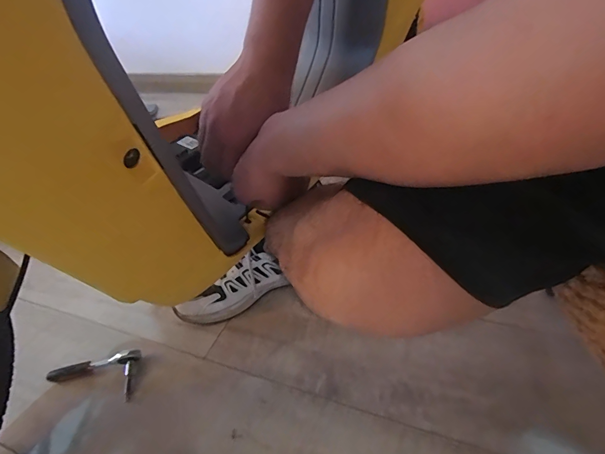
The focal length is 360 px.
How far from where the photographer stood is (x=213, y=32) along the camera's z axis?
4.863 ft

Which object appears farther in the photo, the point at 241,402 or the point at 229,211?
the point at 241,402

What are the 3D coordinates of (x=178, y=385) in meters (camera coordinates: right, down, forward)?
(-0.181, 0.232, 0.533)

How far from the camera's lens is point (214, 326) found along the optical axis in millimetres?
620

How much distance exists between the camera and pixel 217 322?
623 millimetres

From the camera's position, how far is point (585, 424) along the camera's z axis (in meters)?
0.43

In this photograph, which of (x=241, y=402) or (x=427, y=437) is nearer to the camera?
(x=427, y=437)

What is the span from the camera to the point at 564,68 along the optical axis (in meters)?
0.11

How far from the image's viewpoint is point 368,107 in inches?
7.59

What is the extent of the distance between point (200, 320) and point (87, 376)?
0.18 metres

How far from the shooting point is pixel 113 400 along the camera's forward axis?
52.4 centimetres

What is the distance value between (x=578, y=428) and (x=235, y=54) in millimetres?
1674

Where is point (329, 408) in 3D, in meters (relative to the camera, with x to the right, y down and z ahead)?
(0.036, 0.243, 0.487)

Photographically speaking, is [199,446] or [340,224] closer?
[340,224]

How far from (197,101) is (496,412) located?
1.60m

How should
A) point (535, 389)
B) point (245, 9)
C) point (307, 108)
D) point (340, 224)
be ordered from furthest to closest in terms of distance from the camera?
point (245, 9), point (535, 389), point (307, 108), point (340, 224)

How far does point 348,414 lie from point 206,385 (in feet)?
0.68

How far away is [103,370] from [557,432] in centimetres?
62.9

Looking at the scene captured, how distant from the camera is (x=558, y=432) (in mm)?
430

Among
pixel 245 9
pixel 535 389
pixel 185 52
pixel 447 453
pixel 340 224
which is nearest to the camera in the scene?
pixel 340 224

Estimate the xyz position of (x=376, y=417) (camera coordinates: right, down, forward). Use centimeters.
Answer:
(9.6, 24.7, 47.1)

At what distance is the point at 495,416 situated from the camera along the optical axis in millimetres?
456

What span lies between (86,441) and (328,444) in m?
0.32
